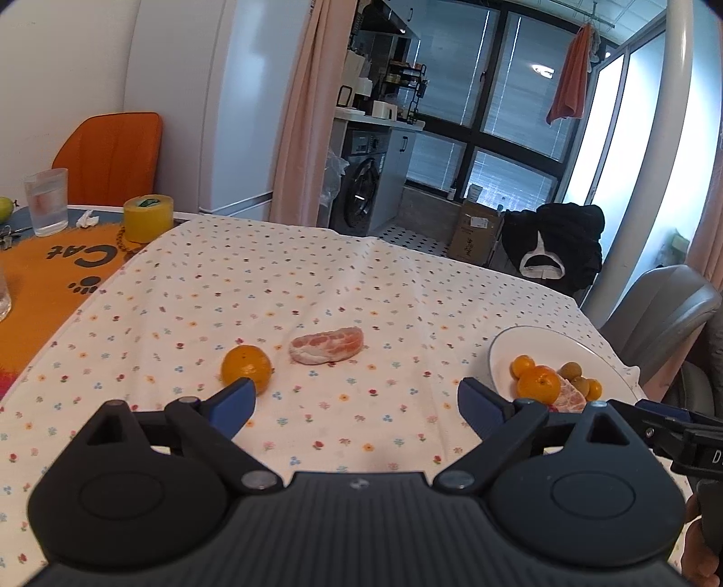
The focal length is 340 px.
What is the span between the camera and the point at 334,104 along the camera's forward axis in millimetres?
1131

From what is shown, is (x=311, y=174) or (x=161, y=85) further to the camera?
(x=311, y=174)

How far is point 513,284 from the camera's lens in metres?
0.544

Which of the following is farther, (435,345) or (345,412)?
(435,345)

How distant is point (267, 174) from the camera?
3.621 feet

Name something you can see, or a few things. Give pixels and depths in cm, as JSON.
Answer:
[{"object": "cloth", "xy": [271, 289], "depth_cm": 37.0}, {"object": "peeled segment", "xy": [326, 347], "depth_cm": 28.4}, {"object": "orange", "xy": [246, 368], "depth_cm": 23.0}]

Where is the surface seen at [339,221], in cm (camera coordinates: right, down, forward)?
(-10.7, -44.1, 179.6)

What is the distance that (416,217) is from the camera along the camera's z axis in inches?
110.75

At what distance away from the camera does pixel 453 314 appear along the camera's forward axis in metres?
0.409

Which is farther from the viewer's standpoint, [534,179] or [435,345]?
[534,179]

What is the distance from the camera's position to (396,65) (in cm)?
228.5

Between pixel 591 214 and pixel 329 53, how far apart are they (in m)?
1.182

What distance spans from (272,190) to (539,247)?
101.1 centimetres

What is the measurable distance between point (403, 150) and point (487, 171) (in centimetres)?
77.6

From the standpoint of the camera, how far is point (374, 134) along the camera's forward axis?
1.740m

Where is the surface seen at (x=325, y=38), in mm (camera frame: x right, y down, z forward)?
(-118, -940, 922)

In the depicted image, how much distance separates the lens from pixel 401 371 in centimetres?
30.6

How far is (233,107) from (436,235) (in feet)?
7.308
